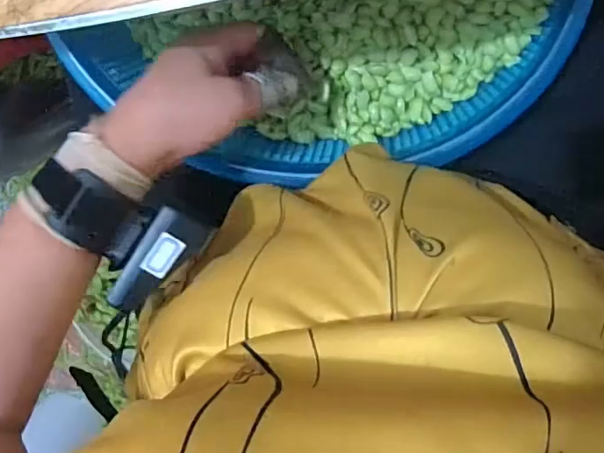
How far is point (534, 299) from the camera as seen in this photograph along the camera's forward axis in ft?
0.784

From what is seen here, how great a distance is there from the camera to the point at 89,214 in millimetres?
267

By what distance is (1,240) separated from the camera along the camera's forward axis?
250 millimetres

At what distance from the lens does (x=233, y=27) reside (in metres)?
0.307

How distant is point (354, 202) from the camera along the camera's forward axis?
0.963ft

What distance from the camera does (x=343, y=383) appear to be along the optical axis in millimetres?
193

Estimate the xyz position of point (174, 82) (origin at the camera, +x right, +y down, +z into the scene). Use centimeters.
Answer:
(-6.8, -8.0, 28.5)

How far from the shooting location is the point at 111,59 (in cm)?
39.3

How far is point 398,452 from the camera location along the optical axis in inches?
6.05

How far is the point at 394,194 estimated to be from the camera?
0.920 feet

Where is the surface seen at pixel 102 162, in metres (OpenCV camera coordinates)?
(-0.102, -0.034, 0.266)

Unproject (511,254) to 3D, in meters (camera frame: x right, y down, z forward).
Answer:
(0.102, 0.012, 0.249)
